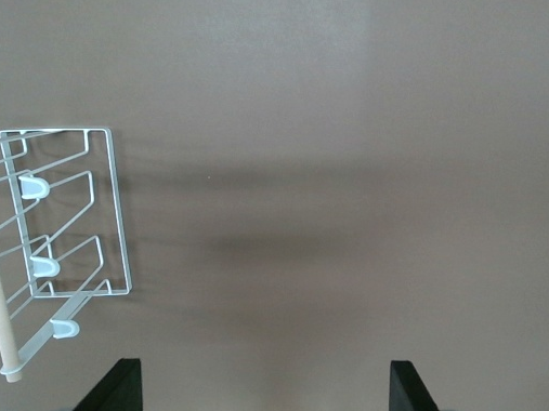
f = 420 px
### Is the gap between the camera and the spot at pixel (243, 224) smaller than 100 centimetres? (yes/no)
yes

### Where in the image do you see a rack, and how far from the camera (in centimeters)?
(65, 224), 51.5 centimetres

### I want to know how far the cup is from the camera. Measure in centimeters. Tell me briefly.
I'd need a view that shows the cup, and this one doesn't.

